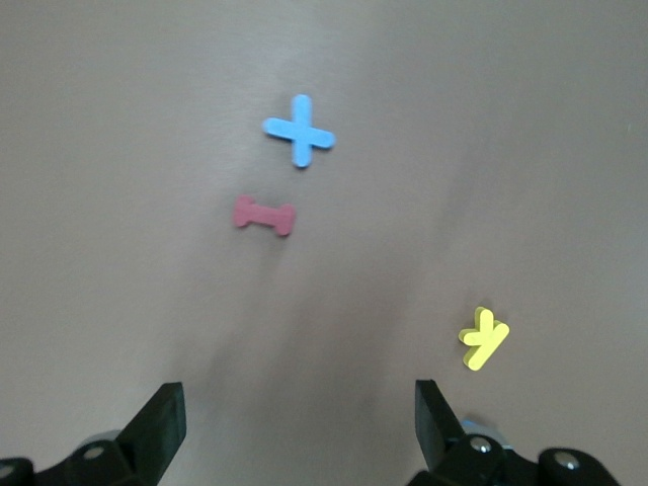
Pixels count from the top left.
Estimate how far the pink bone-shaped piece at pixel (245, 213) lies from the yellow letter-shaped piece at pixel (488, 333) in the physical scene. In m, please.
0.156 m
